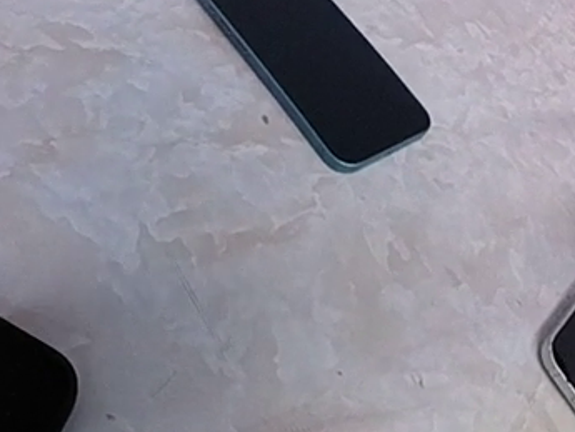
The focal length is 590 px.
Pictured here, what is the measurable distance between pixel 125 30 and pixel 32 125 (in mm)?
75

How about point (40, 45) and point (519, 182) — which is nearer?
point (40, 45)

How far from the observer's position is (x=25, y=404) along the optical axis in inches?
7.01

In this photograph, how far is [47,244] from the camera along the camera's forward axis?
0.21m

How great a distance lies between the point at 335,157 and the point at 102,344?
134 mm

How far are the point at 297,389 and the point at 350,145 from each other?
118 mm

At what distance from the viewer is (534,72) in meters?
0.38

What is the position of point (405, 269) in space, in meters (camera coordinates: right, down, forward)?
(0.053, 0.024, 0.261)

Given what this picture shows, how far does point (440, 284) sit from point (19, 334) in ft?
0.59

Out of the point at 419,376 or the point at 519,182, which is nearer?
the point at 419,376

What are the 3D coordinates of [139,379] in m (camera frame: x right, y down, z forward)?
(-0.053, 0.059, 0.201)

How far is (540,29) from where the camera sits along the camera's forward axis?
16.20 inches

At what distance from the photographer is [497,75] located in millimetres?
358

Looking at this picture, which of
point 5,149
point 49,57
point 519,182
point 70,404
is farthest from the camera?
point 519,182

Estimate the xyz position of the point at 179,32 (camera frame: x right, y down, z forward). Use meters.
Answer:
(-0.055, -0.094, 0.289)

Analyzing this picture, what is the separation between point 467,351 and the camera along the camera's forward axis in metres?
0.25

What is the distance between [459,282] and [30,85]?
218 millimetres

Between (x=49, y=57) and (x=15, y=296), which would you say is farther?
(x=49, y=57)

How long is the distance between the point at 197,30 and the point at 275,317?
156 millimetres

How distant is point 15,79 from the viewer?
0.808ft

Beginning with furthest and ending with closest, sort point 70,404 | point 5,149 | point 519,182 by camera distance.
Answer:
point 519,182 > point 5,149 > point 70,404

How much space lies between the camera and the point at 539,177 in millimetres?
323

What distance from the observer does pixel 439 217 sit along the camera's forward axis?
282mm
